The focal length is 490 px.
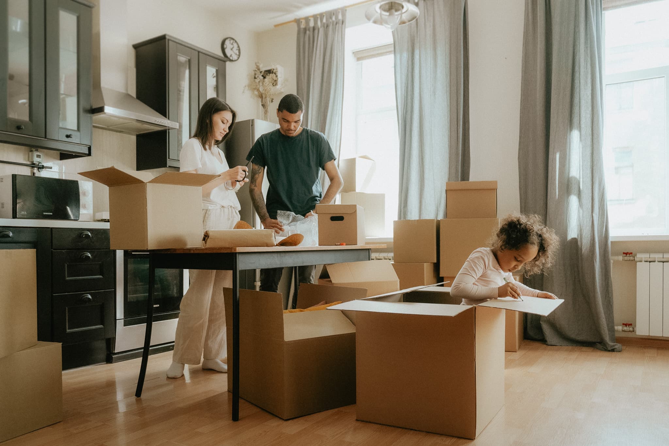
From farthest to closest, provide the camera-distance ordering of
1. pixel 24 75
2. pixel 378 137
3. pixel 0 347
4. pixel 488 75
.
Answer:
pixel 378 137
pixel 488 75
pixel 24 75
pixel 0 347

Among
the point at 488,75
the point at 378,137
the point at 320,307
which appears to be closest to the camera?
the point at 320,307

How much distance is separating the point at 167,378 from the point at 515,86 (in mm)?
2856

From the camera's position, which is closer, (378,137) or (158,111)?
(158,111)

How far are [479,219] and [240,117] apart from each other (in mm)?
2448

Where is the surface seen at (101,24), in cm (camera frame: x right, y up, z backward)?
(-159, 136, -338)

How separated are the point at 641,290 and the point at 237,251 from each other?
2.54 m

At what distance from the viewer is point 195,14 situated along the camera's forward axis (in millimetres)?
4125

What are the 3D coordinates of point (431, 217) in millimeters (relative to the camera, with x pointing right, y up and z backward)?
(698, 40, -3543)

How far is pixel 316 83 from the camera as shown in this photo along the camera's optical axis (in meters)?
4.18

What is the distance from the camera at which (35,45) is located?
2.87 m

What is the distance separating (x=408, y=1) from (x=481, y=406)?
3.11 m

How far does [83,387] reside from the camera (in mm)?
2248

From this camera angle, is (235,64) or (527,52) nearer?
(527,52)

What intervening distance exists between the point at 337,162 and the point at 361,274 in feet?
5.58

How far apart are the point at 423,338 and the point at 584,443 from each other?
582mm

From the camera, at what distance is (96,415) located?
1827 mm

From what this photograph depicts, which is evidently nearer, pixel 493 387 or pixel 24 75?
pixel 493 387

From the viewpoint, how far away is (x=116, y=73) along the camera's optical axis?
11.5 feet

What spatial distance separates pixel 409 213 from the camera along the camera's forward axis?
11.9 ft

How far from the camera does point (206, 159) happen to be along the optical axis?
239 cm

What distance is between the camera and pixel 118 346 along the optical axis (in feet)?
9.39

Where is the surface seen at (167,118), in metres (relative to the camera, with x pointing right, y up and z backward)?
(-1.20, 0.75, -3.53)
